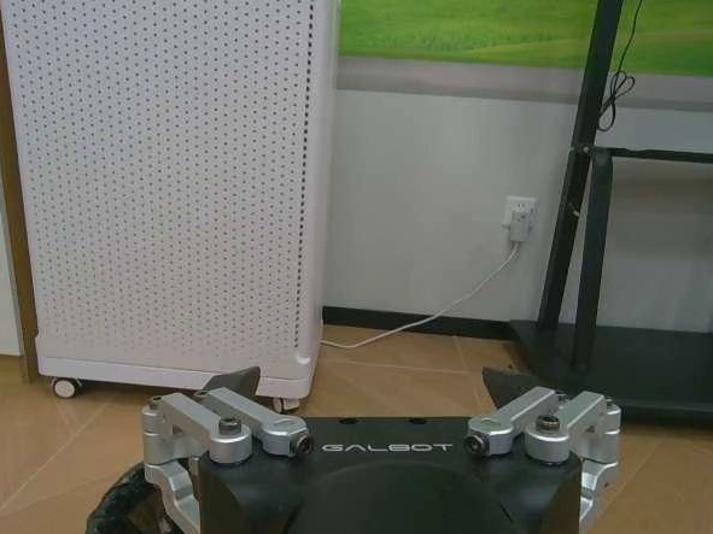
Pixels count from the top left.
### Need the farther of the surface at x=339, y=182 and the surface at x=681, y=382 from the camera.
The surface at x=339, y=182

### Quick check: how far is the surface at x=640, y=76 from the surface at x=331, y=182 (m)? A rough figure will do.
0.9 meters

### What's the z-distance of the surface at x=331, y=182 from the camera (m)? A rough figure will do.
1.4 meters

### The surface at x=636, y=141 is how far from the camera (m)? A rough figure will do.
1.3 meters

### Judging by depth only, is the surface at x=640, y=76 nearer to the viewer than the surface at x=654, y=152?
Nope

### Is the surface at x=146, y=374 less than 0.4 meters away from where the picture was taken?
Nope

